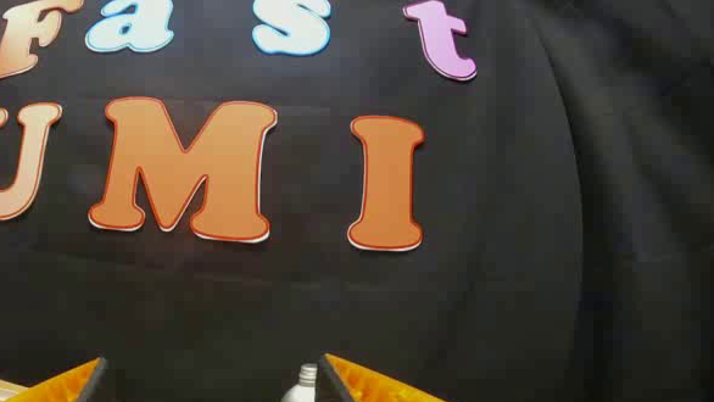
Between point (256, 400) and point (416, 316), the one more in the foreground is point (256, 400).
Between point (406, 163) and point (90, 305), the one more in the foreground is point (90, 305).
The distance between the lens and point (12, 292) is 624 millimeters.
